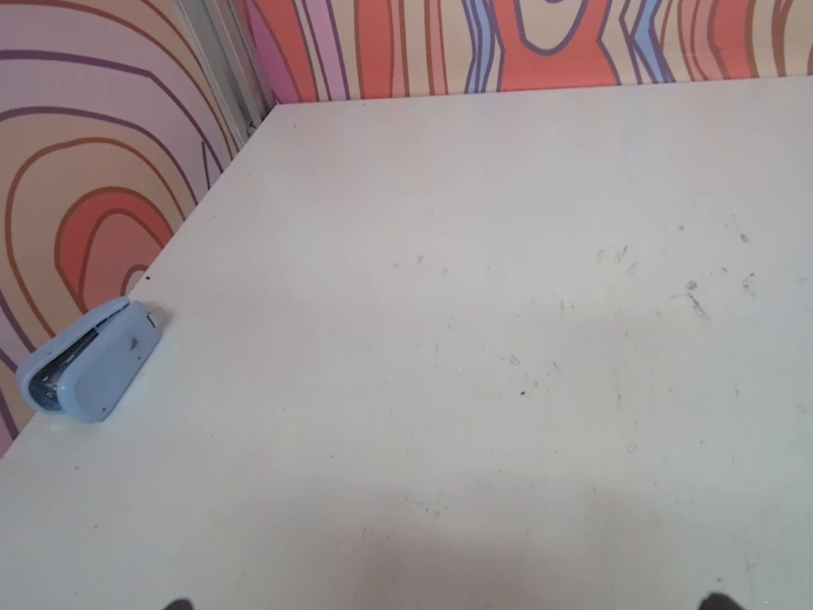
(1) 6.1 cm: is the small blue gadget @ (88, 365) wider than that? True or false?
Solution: False
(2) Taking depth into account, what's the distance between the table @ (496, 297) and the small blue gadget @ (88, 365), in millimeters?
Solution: About 188 mm
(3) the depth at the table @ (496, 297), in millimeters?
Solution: About 246 mm
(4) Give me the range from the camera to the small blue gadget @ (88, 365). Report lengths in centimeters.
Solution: About 22.0 cm
